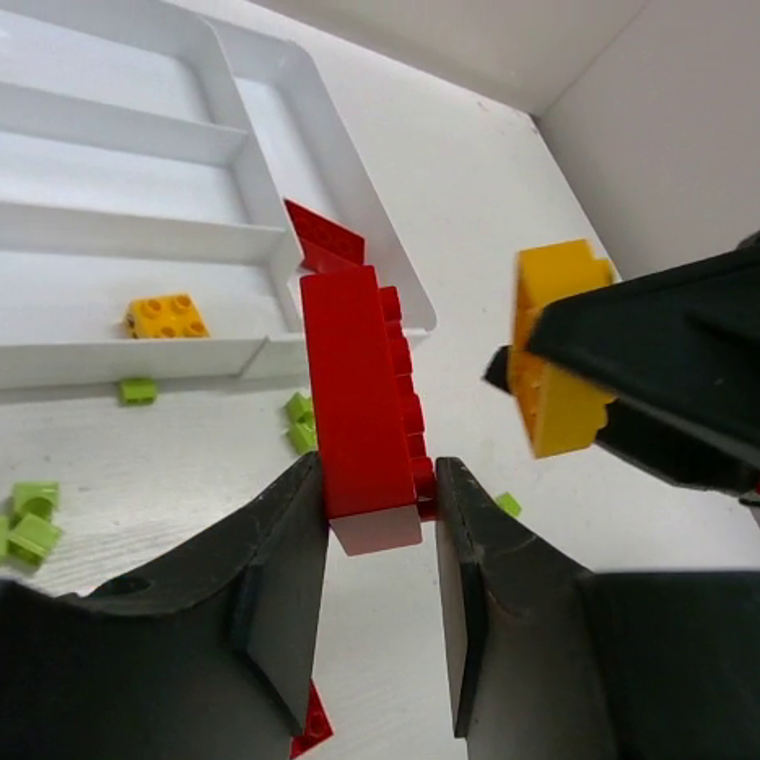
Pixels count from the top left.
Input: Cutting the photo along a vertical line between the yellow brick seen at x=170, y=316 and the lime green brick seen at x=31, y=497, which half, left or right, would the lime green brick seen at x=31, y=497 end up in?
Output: left
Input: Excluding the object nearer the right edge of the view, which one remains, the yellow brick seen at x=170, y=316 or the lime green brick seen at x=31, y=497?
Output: the lime green brick
